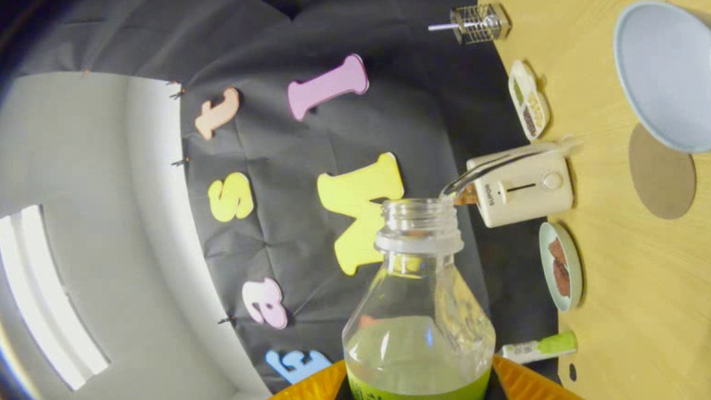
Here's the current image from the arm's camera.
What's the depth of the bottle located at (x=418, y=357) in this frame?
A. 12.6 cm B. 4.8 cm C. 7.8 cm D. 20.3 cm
C
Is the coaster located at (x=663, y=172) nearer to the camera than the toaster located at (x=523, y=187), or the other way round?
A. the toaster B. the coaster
B
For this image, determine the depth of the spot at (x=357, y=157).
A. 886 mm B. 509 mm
A
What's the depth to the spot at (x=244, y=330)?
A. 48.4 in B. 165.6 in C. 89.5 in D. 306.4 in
A
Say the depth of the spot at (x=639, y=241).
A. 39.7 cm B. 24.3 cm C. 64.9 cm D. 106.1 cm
B
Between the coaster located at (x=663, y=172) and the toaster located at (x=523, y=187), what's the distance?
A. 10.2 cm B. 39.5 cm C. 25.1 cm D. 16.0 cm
C
